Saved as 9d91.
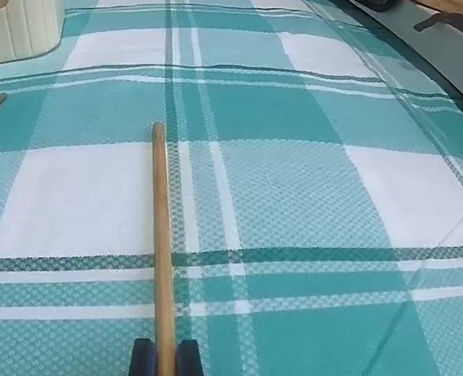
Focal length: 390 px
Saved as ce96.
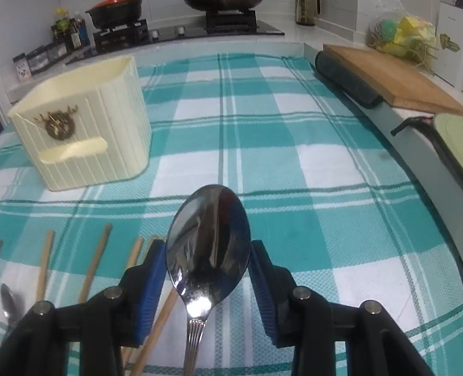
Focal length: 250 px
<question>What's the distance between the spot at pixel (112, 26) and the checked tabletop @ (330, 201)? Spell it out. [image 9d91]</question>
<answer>twenty-six centimetres</answer>
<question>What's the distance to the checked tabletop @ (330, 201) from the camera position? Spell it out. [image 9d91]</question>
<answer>eighteen centimetres</answer>
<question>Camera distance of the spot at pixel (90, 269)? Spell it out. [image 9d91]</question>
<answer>fourteen centimetres</answer>
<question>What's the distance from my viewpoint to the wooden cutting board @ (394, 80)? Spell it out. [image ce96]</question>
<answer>thirty-one centimetres</answer>
